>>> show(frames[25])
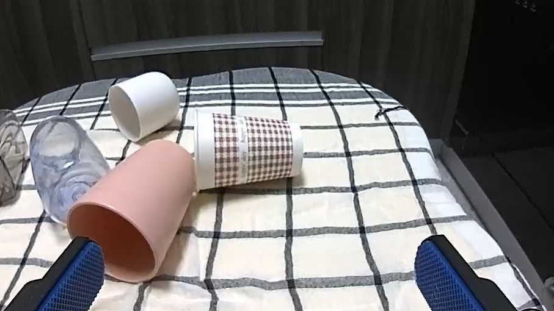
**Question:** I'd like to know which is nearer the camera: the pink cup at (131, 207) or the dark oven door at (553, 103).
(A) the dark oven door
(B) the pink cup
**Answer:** (B) the pink cup

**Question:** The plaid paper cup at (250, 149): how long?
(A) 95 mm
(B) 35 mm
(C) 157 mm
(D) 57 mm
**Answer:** (A) 95 mm

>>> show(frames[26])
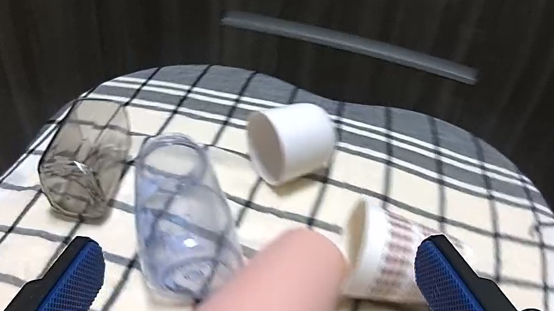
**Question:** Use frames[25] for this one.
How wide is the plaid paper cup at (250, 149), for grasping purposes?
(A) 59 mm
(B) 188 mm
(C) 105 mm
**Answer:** (A) 59 mm

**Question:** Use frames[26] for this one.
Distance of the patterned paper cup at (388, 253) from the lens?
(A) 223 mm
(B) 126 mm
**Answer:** (A) 223 mm

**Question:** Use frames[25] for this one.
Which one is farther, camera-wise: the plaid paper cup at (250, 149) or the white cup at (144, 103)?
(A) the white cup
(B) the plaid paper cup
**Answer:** (A) the white cup

